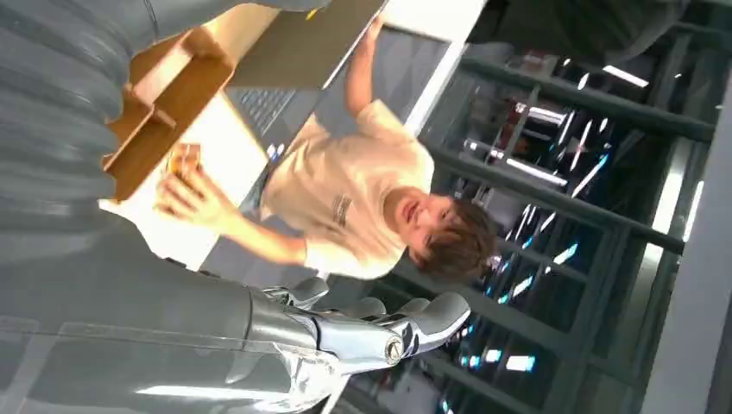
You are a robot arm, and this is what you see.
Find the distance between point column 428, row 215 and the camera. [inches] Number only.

35.3

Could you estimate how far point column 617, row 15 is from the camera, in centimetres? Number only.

79.6

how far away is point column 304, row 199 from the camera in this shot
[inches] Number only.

44.3

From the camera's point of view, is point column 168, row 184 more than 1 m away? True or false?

False.

